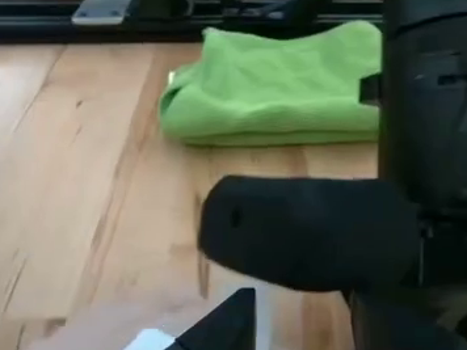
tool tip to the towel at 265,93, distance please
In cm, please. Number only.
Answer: 26.1
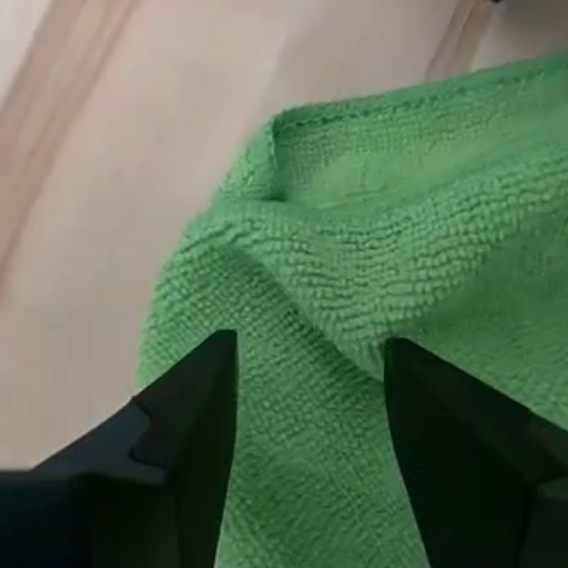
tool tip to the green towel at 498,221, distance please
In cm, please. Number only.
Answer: 4.6
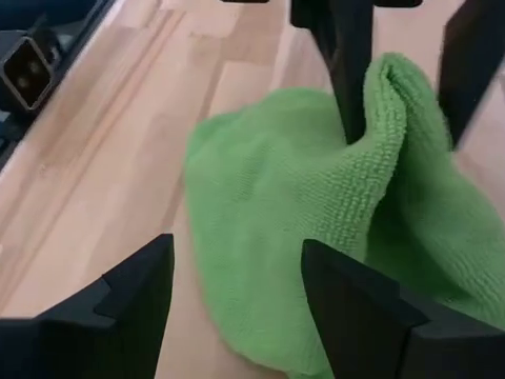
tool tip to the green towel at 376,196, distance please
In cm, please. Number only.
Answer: 4.9
